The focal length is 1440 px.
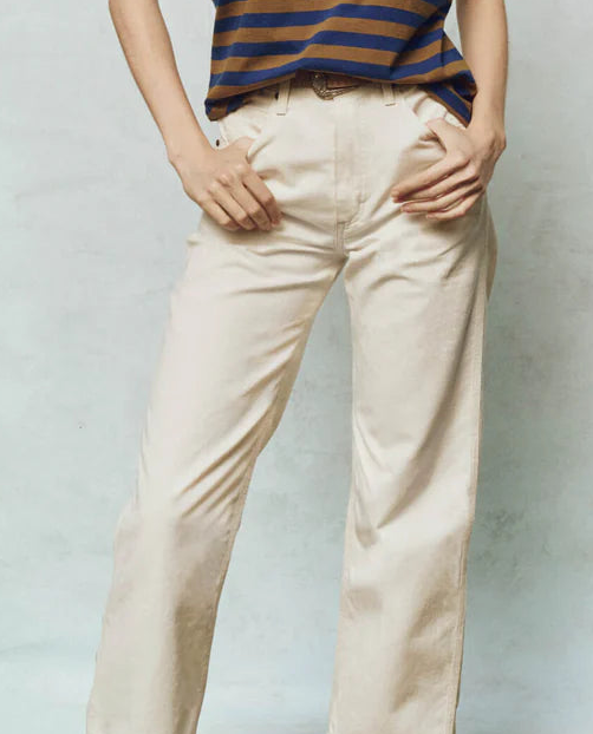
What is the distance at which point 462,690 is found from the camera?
2.60 meters

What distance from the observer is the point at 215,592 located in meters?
1.84

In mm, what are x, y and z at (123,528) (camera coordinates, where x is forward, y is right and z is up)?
(1833, -212, -197)

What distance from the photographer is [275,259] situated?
1.81 metres

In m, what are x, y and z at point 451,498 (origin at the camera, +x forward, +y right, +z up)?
(1.91, 0.21, -0.17)

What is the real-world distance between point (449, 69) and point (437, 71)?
3 centimetres

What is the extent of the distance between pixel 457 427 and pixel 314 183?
387mm

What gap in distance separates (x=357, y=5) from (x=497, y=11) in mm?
273

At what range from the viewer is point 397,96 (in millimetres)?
1765

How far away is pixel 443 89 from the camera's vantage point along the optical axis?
1.80 meters

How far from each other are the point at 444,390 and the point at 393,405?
70 millimetres

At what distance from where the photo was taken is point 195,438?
5.88 feet

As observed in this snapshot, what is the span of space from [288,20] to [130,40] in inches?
8.1

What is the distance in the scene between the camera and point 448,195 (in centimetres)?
177

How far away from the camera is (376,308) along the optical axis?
1848mm

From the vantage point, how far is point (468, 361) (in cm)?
190

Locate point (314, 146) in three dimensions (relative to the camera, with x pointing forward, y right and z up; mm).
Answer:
(1764, 22, 271)

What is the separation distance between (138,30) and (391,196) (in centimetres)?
38
